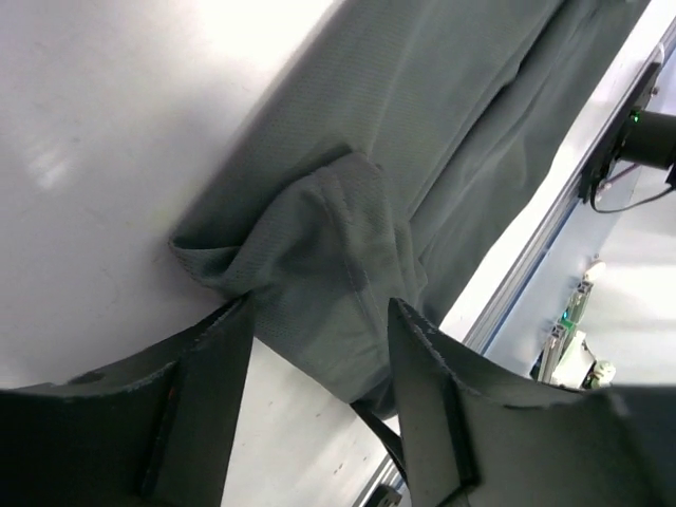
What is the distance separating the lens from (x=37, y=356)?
0.348 feet

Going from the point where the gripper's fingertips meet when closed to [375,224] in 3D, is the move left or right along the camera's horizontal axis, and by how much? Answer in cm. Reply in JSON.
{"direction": "right", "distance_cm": 1.9}

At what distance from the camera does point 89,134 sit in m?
0.09

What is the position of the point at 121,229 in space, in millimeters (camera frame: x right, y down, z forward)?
(-57, -7, 109)

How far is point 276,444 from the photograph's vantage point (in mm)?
217

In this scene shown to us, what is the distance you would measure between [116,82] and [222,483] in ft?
0.35

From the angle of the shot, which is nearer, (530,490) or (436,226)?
(530,490)

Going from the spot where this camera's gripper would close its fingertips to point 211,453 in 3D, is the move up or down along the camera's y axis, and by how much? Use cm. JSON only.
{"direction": "down", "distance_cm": 3.2}

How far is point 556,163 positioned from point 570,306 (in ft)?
2.26

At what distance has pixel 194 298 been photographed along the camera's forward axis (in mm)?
136

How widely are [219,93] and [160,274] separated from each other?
0.180ft

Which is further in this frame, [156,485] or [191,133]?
[191,133]

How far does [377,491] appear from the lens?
381mm

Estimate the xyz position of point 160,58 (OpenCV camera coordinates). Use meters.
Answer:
(-0.042, -0.048, 0.099)

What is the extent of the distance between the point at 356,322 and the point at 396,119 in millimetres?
87

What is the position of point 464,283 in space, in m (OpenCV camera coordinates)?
(0.094, 0.020, 0.305)

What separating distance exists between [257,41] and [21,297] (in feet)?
0.29

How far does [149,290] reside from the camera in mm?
123

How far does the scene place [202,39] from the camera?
0.10 m

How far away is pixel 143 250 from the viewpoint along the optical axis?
11.6cm

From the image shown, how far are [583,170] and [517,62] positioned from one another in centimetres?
32.5

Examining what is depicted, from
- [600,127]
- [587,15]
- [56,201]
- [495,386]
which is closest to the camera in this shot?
[495,386]

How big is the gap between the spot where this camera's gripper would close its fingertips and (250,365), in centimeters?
4.8

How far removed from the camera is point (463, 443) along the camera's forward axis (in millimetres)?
62

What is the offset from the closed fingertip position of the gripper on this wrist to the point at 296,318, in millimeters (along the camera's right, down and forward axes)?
(-9, 5, 5)

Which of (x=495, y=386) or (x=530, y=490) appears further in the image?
(x=495, y=386)

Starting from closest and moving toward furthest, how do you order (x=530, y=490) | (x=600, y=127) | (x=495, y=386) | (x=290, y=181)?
(x=530, y=490) < (x=495, y=386) < (x=290, y=181) < (x=600, y=127)
